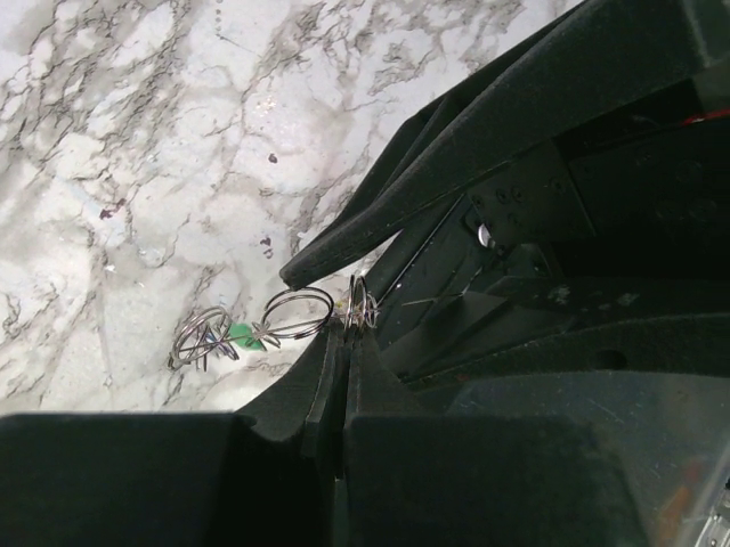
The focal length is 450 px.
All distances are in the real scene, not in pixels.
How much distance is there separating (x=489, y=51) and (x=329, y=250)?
0.47 meters

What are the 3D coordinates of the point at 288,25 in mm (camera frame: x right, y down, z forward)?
(-79, -247, 431)

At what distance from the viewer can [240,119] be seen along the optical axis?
1.358ft

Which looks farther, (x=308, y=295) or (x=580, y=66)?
(x=308, y=295)

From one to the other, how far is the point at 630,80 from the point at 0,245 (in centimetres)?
43.8

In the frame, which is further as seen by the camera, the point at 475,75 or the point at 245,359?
the point at 245,359

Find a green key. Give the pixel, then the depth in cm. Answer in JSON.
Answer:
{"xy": [242, 334], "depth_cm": 40.6}

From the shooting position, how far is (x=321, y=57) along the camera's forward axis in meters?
0.44

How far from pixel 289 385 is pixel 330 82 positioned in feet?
1.35

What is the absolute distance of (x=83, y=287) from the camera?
1.214 ft

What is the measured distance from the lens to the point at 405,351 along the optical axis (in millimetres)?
155

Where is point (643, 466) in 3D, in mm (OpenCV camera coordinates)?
(331, 226, 532)

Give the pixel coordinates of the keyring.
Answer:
(299, 310)

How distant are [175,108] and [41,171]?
0.12 meters

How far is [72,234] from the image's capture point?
14.55 inches

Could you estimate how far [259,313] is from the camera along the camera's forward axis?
411mm

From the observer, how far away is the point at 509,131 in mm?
102

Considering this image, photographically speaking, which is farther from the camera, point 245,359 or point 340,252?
point 245,359

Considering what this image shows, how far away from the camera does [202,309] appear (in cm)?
39.7
